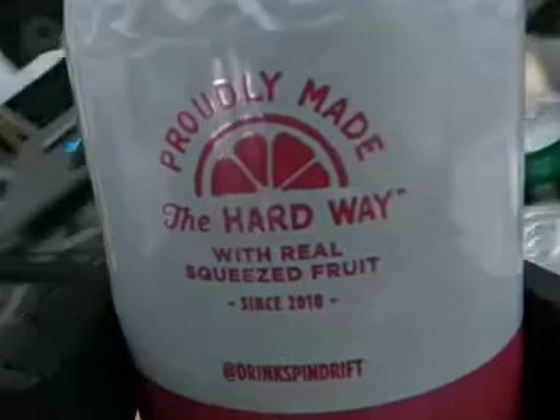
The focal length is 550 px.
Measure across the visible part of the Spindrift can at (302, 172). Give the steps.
Real size: about 5.5 cm
Endpoints: (93, 172), (518, 172)
Size in pixels = 518 - 93 = 425 px
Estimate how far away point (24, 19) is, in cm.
27.6
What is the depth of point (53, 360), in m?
0.063
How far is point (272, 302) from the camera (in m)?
0.061
